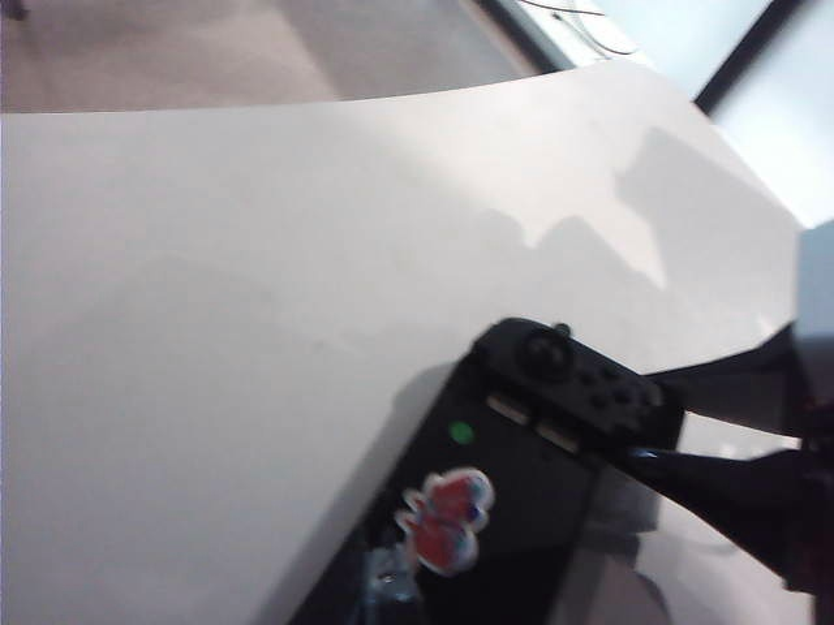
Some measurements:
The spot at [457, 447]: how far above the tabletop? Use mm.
The spot at [457, 447] is 23 millimeters above the tabletop.
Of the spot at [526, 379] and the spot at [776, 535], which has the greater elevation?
Of the spot at [526, 379] and the spot at [776, 535], the spot at [776, 535] is higher.
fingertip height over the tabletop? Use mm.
The fingertips are 155 millimeters off the tabletop.
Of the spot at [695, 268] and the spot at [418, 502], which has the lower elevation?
Of the spot at [695, 268] and the spot at [418, 502], the spot at [695, 268] is lower.
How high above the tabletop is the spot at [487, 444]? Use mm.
The spot at [487, 444] is 24 millimeters above the tabletop.
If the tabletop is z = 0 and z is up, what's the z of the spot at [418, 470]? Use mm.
The spot at [418, 470] is 20 millimeters above the tabletop.
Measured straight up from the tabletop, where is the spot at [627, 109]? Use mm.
Measured up from the tabletop, the spot at [627, 109] is at 0 millimeters.
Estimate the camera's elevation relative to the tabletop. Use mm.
The lens's height over the tabletop is 253 millimeters.
